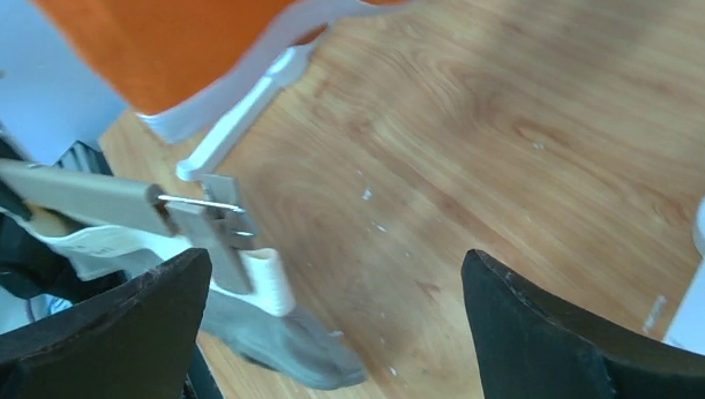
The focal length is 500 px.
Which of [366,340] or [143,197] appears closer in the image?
[143,197]

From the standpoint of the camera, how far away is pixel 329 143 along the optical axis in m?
0.532

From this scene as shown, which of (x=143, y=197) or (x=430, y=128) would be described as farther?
(x=430, y=128)

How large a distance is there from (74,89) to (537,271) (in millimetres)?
726

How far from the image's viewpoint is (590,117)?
400mm

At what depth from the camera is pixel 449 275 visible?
0.400 metres

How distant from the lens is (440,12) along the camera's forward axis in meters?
0.539

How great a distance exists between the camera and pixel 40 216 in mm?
300

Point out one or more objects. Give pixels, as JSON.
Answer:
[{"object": "grey underwear", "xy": [286, 343]}]

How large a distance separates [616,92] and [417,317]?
0.799 feet

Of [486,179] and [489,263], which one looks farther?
[486,179]

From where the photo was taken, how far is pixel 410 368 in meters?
0.382

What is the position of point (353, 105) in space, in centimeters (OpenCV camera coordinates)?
(0.1, -10.2, 53.9)

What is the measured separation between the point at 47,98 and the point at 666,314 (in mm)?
827

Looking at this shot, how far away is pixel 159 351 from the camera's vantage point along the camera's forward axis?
0.112 meters

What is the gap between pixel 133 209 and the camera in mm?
226

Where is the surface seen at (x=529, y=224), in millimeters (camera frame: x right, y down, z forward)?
(138, 19, 386)
